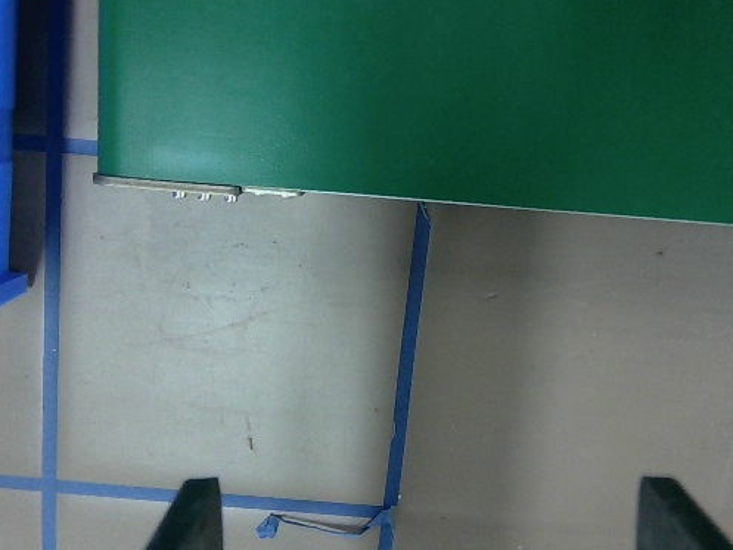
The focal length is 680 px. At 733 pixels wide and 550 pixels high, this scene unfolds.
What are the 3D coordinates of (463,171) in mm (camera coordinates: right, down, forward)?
(53, -56, 369)

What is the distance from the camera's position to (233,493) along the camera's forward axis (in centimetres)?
49.4

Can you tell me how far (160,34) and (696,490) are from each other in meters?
0.466

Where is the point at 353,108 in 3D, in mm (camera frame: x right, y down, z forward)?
(-7, -89, 363)

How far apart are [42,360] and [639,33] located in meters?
0.426

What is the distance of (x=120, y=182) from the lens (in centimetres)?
37.1

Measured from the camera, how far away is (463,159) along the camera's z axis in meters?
0.368

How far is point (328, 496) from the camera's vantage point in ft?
1.622

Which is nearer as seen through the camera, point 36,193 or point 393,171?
point 393,171

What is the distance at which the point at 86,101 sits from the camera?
43.1 centimetres

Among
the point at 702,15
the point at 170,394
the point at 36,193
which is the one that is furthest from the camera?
the point at 170,394

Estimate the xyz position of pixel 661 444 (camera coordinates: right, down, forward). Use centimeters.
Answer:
(20.9, 12.0, 48.5)

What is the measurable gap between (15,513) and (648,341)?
460 mm

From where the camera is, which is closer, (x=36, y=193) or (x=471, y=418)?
(x=36, y=193)

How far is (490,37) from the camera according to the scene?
14.00 inches

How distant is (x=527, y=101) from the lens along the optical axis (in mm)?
363

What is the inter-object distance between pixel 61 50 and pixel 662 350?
0.440 metres

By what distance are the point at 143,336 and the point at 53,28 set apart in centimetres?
20.4

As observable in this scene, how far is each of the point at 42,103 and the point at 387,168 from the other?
0.755 ft

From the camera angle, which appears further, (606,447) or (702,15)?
(606,447)

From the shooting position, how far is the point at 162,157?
36.8cm

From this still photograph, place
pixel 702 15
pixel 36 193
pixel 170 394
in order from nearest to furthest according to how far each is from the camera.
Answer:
pixel 702 15 → pixel 36 193 → pixel 170 394

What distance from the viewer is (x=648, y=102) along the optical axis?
36.3cm
